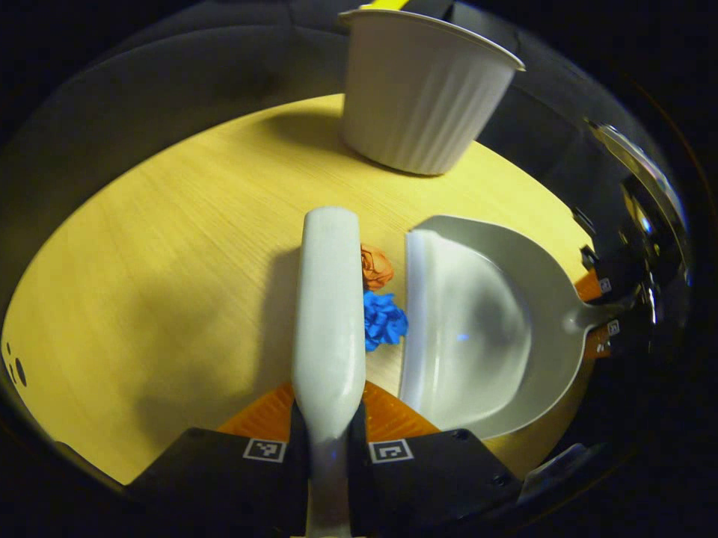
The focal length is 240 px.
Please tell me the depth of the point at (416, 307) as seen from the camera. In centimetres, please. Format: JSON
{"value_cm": 18.4}
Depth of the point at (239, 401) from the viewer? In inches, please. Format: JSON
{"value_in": 4.7}
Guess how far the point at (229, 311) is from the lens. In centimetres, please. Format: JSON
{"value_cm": 14.8}
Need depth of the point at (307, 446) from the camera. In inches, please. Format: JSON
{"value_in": 3.1}
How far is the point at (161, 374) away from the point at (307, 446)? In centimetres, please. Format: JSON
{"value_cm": 12.2}
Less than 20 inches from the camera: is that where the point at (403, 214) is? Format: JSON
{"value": true}
